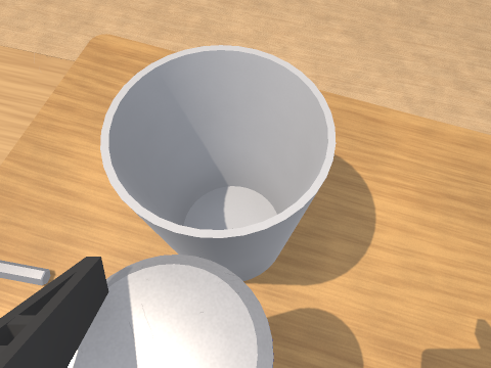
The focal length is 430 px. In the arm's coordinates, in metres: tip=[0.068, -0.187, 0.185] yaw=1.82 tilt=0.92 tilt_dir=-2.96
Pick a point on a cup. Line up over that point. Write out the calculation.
Cup: pixel (220, 152)
Spot straight below the gripper: (273, 353)
Offset right in the image ≈ -0.034 m
Offset up in the image ≈ 0.101 m
Image right, in the arm's axes = (cos(yaw), sin(yaw)) = (cos(1.82), sin(1.82)) = (-0.247, 0.969)
Image up, in the arm's axes = (-sin(yaw), cos(yaw)) = (-0.969, -0.247)
Move = offset right · image right + offset up · image up = -0.034 · (-0.247, 0.969) + 0.101 · (-0.969, -0.247) = (-0.089, -0.058) m
Target = tip + move = (0.068, -0.187) + (-0.089, -0.058) = (-0.021, -0.245) m
Length of the move = √((-0.089)² + (-0.058)²) = 0.106 m
Already lined up (within 0.02 m)? 0.106 ≥ 0.02, so no
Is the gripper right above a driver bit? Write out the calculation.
Driver bit: pixel (3, 269)
Spot straight below the gripper: (273, 353)
Offset right in the image ≈ -0.148 m
Offset up in the image ≈ 0.038 m
Image right, in the arm's axes = (cos(yaw), sin(yaw)) = (cos(1.82), sin(1.82)) = (-0.247, 0.969)
Image up, in the arm's axes = (-sin(yaw), cos(yaw)) = (-0.969, -0.247)
Move = offset right · image right + offset up · image up = -0.148 · (-0.247, 0.969) + 0.038 · (-0.969, -0.247) = (0.000, -0.153) m
Target = tip + move = (0.068, -0.187) + (0.000, -0.153) = (0.068, -0.340) m
Length of the move = √(0.000² + (-0.153)²) = 0.153 m
Lined up (within 0.02 m)? 0.153 ≥ 0.02, so no
